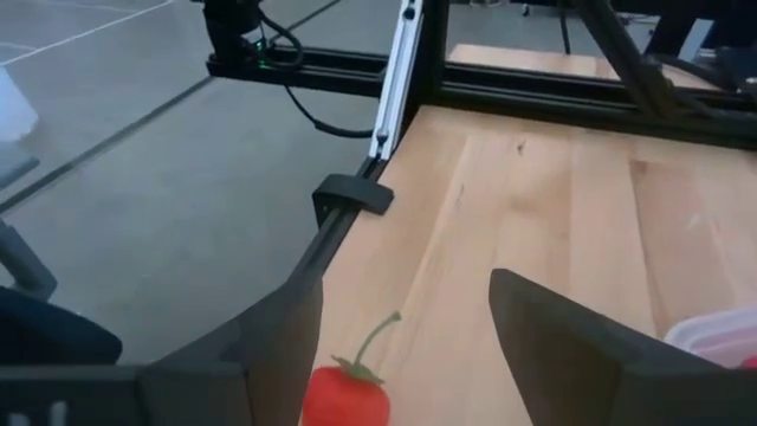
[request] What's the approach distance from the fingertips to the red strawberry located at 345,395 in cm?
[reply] Roughly 3.3 centimetres.
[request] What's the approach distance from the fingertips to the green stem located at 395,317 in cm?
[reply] Roughly 9.6 centimetres.
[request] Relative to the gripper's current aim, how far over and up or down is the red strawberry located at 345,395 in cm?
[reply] Left: 2.3 centimetres; down: 7.6 centimetres.
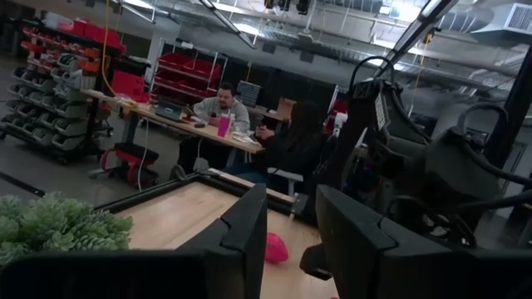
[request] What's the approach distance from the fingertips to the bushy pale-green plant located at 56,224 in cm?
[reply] Roughly 9.7 centimetres.
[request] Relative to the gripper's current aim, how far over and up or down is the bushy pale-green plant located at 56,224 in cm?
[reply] Left: 19.3 centimetres; down: 8.2 centimetres.
